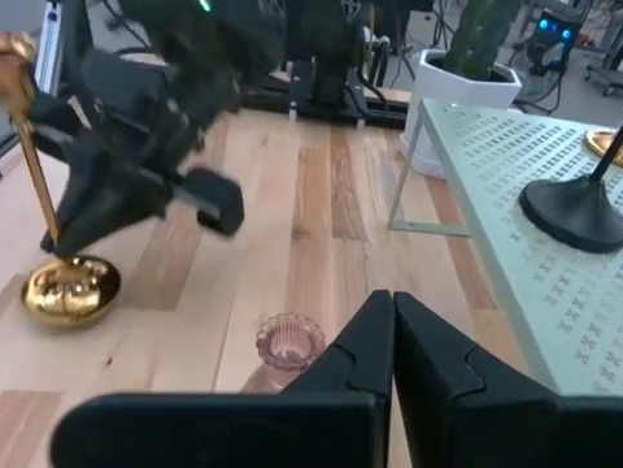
Say how far the surface at (213, 133) is from the surface at (181, 264).
Answer:
256 millimeters
In terms of distance to the camera, which is greater: the surface at (181, 264) or the surface at (453, 63)?
Answer:
The surface at (453, 63)
need distance the surface at (600, 72) to the surface at (475, 131)
Answer:
5072 millimeters
Need depth of the surface at (484, 342) from the camera.
Answer:
362 millimeters
The surface at (236, 437) is how far from the surface at (453, 63)?
Answer:
572 millimeters
Estimate the camera's range to the surface at (475, 131).
Answer:
339 millimeters
I'd like to know how much farther the surface at (600, 72) is than the surface at (213, 133) from where the camera is.
Answer:
3572 millimeters
what is distance of the surface at (236, 437) to the camera
Answer:
36 millimeters
